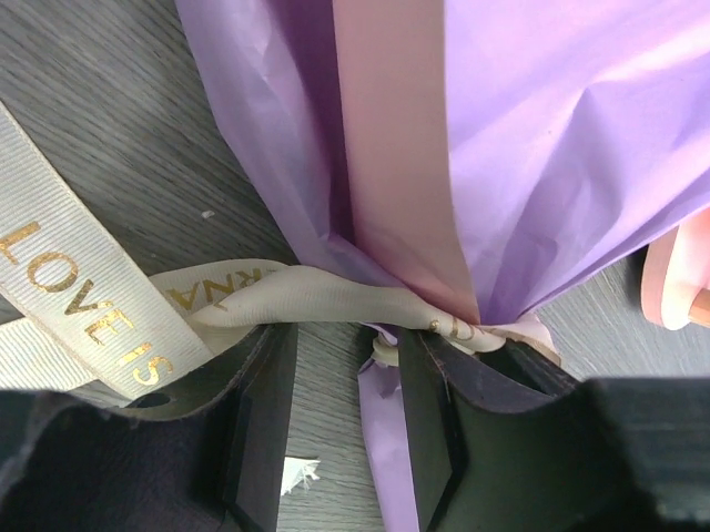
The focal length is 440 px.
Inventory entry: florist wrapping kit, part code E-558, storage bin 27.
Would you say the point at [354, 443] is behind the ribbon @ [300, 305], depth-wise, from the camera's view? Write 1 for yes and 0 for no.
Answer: 1
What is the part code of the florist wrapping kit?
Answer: The part code is E-558.
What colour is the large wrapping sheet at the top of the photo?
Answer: The wrapping sheet is light purple.
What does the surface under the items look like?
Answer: It is a grey surface with a streaky, wood-like grain.
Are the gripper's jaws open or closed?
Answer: The gripper's jaws are open, with a gap between them.
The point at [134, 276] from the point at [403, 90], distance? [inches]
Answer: 3.3 in.
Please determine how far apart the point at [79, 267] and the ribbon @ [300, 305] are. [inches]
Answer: 2.3 in.
